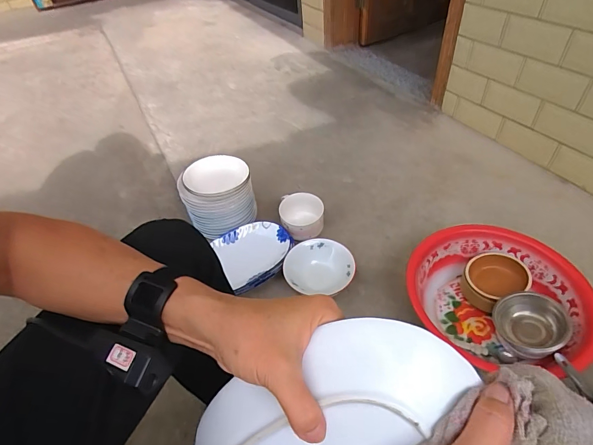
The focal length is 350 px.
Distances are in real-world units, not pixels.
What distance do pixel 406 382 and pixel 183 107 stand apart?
5.630 ft

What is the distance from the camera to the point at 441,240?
882 millimetres

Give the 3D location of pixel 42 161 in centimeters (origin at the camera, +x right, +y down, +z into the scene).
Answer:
(-114.7, -27.7, 159.7)

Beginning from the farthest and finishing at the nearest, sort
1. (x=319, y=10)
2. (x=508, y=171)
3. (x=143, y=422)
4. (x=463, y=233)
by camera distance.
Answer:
(x=319, y=10) → (x=508, y=171) → (x=463, y=233) → (x=143, y=422)

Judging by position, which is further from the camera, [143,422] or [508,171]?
[508,171]

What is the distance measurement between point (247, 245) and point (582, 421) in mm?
826

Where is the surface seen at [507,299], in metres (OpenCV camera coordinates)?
(0.464, 0.167, 0.764)

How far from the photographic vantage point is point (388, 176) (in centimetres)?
122.4

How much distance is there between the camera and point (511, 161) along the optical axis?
122.1 cm

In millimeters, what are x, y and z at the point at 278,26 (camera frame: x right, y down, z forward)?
(-124, -1371, 2424)

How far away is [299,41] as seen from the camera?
90.07 inches

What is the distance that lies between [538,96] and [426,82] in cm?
64.3

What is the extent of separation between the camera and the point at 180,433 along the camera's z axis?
782 millimetres

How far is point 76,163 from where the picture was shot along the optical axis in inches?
61.79

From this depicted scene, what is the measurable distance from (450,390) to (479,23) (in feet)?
4.485

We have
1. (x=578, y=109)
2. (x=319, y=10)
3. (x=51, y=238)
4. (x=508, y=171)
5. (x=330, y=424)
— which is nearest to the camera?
(x=330, y=424)

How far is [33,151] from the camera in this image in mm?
1643

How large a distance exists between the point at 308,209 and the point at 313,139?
18.11 inches

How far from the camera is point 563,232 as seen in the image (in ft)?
3.090

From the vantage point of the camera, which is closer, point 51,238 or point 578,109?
point 51,238

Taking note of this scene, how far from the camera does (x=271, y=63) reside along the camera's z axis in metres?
1.976

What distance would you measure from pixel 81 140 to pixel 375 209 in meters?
1.454

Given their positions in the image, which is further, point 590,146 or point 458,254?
point 590,146
